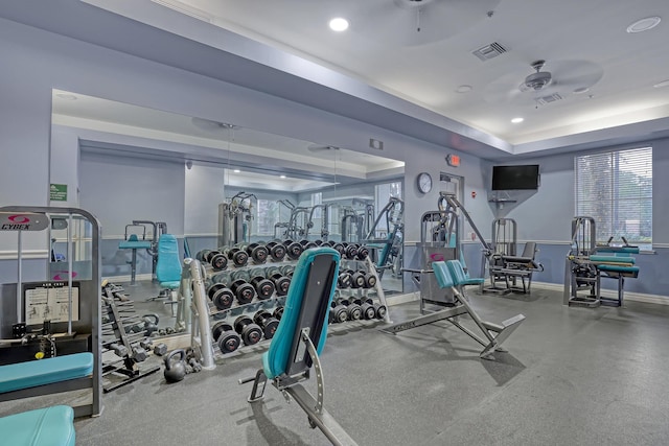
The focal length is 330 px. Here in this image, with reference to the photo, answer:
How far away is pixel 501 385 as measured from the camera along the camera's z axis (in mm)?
2439

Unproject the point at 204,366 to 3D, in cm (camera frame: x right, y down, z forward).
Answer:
(-107, 117, 274)

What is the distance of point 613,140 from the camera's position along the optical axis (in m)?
5.75

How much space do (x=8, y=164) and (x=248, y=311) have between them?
2.53m

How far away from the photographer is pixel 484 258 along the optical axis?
6688 mm

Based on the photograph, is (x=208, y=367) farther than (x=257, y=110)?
No

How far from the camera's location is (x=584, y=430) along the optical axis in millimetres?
1890

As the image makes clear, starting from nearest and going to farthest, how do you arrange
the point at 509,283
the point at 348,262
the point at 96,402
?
the point at 96,402, the point at 348,262, the point at 509,283

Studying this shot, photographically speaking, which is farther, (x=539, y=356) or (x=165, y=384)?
(x=539, y=356)

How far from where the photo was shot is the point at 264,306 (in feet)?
13.1

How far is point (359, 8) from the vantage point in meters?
2.88

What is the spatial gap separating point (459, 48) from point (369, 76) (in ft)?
3.73

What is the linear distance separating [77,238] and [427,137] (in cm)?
497

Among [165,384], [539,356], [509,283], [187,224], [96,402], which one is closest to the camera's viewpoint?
[96,402]

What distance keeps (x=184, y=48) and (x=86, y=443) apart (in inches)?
113

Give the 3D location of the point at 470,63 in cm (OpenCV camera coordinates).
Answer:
(158, -185, 387)

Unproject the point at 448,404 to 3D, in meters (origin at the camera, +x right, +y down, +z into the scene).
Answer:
(0.74, 1.18, 2.17)

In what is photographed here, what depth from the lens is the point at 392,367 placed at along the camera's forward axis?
2.77 meters

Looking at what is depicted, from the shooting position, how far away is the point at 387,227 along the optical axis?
552cm

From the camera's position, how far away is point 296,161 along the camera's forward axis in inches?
170

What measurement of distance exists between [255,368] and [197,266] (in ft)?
3.25

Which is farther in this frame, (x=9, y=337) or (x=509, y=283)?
(x=509, y=283)

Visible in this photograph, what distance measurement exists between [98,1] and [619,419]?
4.35 m
